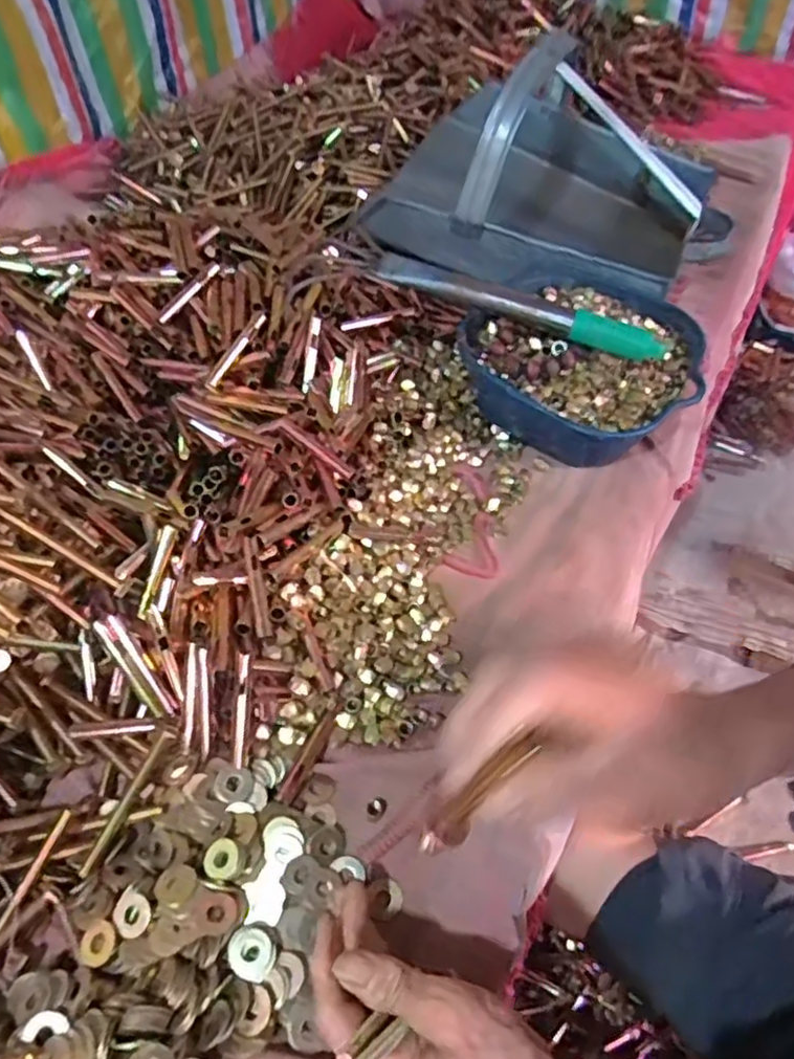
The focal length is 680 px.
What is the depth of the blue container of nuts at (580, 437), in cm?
68.2
